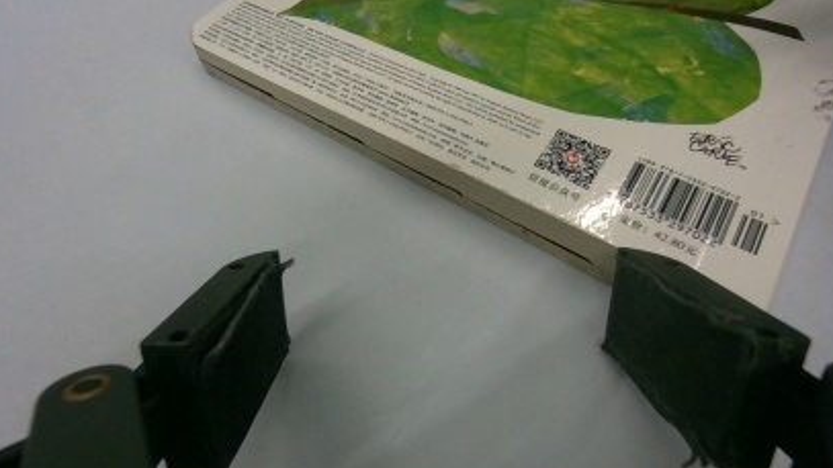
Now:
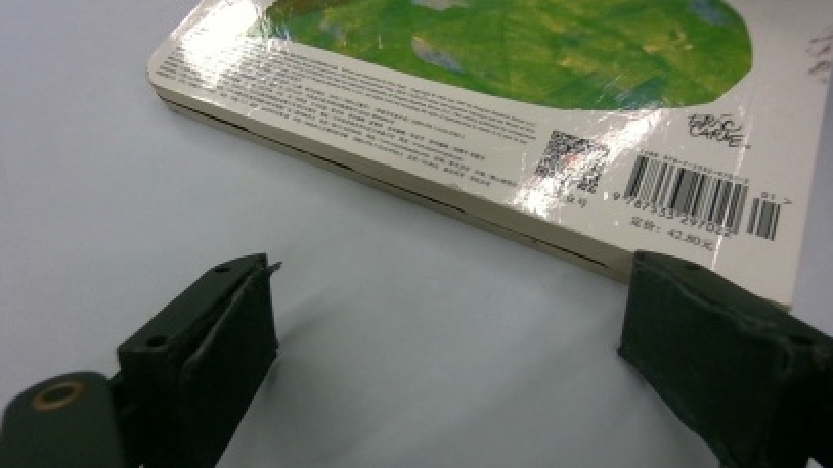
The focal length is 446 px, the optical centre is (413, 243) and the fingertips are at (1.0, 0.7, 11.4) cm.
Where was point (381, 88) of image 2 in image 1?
[403, 74]
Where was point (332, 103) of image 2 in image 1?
[354, 80]
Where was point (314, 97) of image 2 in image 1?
[339, 73]
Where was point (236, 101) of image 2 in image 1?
[267, 68]
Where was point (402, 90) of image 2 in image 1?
[421, 78]
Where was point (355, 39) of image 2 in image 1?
[386, 29]
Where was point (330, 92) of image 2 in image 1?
[354, 72]
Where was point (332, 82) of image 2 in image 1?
[358, 63]
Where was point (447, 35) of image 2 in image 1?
[472, 36]
